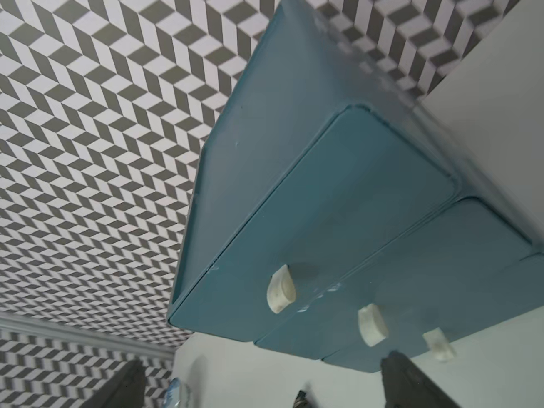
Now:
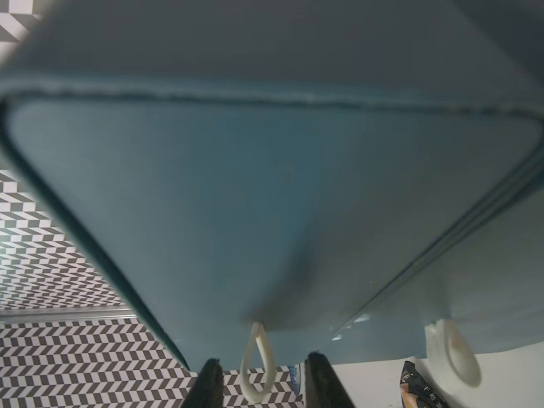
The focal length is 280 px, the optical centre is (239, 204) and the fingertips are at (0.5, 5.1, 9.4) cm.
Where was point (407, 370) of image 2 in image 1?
[299, 397]
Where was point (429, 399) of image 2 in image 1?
out of view
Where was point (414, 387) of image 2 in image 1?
out of view
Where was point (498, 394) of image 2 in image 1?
[367, 406]
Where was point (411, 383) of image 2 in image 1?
out of view
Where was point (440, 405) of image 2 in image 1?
out of view
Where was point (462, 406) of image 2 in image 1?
out of view
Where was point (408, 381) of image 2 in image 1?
[299, 406]
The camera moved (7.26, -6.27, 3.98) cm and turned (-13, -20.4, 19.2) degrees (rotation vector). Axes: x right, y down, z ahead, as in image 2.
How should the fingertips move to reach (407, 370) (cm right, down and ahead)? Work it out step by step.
Same point in image 1: (299, 397)
Lens distortion: small
Without the rotation = (299, 397) rotated by (13, 20.4, -19.2) degrees = (459, 293)
Shift in y = 293 − 370 = -77 px
Pixels from centre = 293 − 204 = 89 px
Depth = (focal length × move down − pixels from centre × move ahead) ÷ shift = (280 × (-6.27) − 89 × 3.98) ÷ (-77) = (-1755.6 − 354.22) ÷ (-77) = -2109.82 ÷ (-77) = 27.4 cm
Right of the camera ≈ 16.4 cm
Down from the camera ≈ 15.2 cm
From the fingertips = (right, down, depth) − fingertips = (16.4, 15.2, 27.4) − (0.5, 5.1, 9.4) = (15.9, 10.1, 18.0) cm
Is that point where the fingertips would close? no
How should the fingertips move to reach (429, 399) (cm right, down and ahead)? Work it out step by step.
Same point in image 1: out of view, so can't triangulate
Depth by eye ≈ 25.3 cm
Right of the camera ≈ 17.1 cm
Down from the camera ≈ 16.5 cm
From the fingertips = (right, down, depth) − fingertips = (17.1, 16.5, 25.3) − (0.5, 5.1, 9.4) = (16.6, 11.4, 15.9) cm
Is that point where the fingertips would close? no
